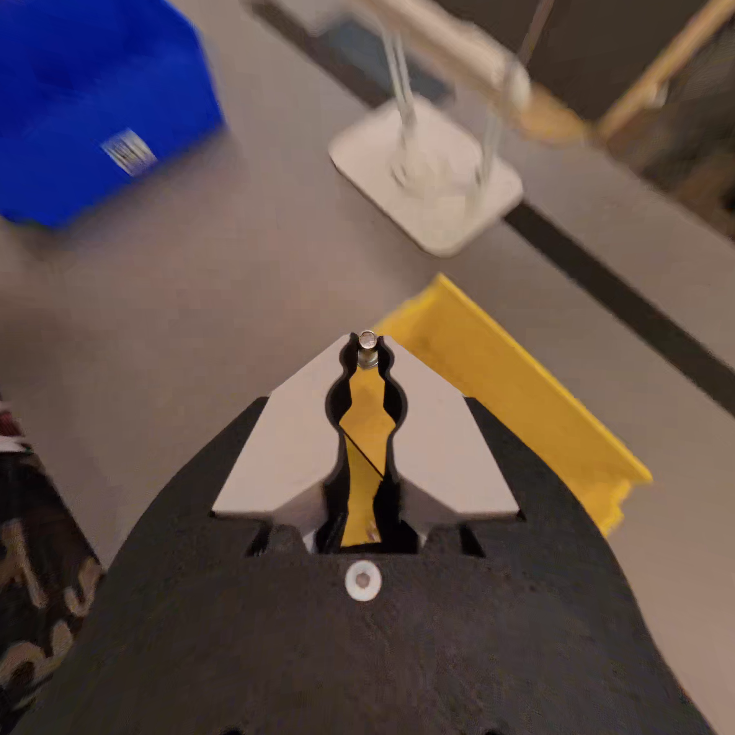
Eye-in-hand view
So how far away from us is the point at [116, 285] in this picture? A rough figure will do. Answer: In camera coordinates, the point at [116, 285] has a depth of 0.37 meters.
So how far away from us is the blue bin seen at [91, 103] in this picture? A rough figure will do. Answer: In camera coordinates, the blue bin seen at [91, 103] has a depth of 0.32 meters.
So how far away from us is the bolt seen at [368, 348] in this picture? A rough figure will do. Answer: In camera coordinates, the bolt seen at [368, 348] has a depth of 0.14 meters.
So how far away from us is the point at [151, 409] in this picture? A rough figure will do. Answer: In camera coordinates, the point at [151, 409] has a depth of 0.33 meters.
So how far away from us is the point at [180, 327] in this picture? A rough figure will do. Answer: In camera coordinates, the point at [180, 327] has a depth of 0.36 meters.
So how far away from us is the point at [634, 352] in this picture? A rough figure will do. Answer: In camera coordinates, the point at [634, 352] has a depth of 0.35 meters.
